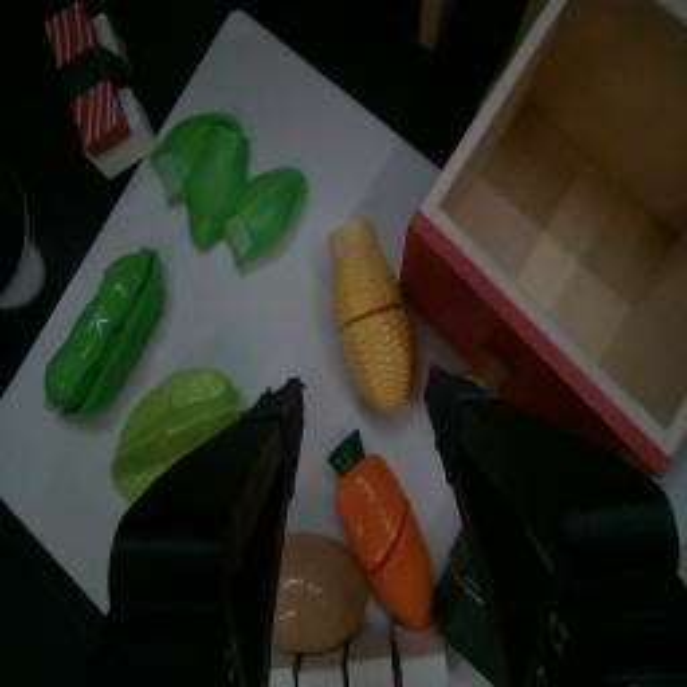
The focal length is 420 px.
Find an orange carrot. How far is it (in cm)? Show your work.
Pixel: (382, 530)
Edge pixels: (357, 557), (419, 532)
Size in the image = √((419 − 357)² + (557 − 532)²) = 67 px
Physical size ≈ 3.1 cm
Depth = focal length × physical size / size in the image = 420 × 3.1 / 67 = 19.4 cm
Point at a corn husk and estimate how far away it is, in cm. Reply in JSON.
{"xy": [232, 183], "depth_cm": 25.6}
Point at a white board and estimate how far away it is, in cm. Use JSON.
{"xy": [296, 108], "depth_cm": 27.3}
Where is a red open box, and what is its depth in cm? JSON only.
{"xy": [578, 202], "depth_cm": 24.7}
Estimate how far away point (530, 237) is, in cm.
24.7
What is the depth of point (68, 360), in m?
0.23
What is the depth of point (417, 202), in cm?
25.9
